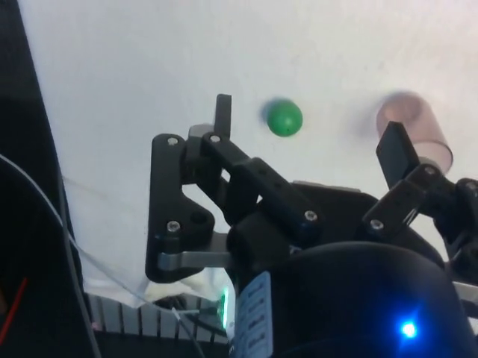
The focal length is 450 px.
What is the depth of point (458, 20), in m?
0.476
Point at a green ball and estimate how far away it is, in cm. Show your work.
Position in the image: (284, 115)
Edge pixels: (284, 100), (284, 136)
Size in pixels = 136 - 100 = 36 px
True size ≈ 4.4 cm
Depth = focal length · true size / size in pixels = 450 · 4.4 / 36 = 55.0 cm
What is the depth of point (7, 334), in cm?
99.5
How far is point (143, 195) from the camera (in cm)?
69.3
